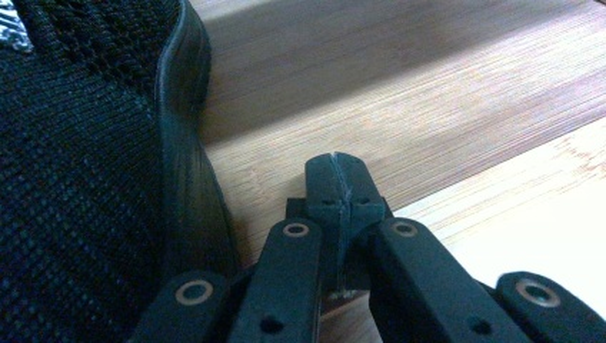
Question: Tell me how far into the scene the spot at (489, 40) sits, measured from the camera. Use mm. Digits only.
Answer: 154

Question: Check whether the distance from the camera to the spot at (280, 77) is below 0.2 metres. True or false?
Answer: true

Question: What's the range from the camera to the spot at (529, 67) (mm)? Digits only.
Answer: 141

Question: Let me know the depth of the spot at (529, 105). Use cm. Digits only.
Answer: 13.0

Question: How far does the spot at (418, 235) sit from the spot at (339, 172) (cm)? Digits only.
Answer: 2.9

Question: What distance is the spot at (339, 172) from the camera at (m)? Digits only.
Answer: 0.089

